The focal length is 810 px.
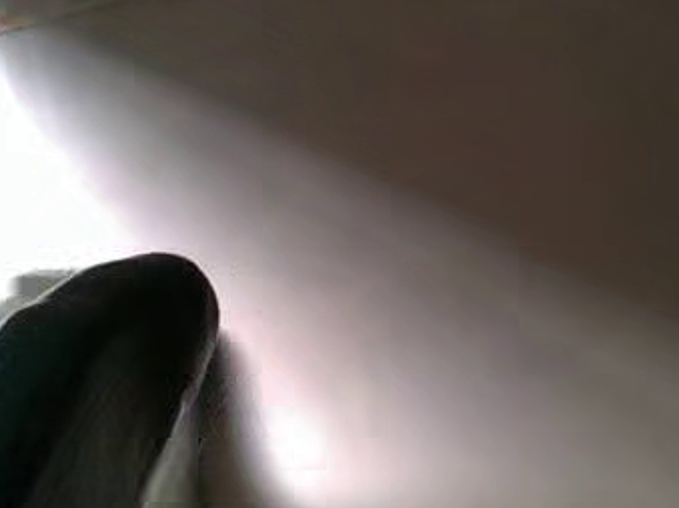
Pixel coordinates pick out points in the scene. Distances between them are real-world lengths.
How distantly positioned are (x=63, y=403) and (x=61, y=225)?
567 mm

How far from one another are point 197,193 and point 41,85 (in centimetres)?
13.7

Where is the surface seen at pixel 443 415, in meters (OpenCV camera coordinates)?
(0.081, 0.124, 0.629)

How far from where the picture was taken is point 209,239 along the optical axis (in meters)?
0.61

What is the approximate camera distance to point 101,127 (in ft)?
1.97

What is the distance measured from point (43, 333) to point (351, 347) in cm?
55.1

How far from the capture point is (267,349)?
617 mm

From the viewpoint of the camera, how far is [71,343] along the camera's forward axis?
0.240 ft

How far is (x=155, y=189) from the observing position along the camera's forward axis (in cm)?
60.5

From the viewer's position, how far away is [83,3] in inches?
23.24

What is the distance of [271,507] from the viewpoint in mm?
624

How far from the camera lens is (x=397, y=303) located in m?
0.62

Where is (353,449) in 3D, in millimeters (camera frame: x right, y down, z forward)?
(12, 148, 624)

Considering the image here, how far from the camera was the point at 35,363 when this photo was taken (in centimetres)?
7.0

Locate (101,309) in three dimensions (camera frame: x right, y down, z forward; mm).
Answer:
(-23, 5, 79)
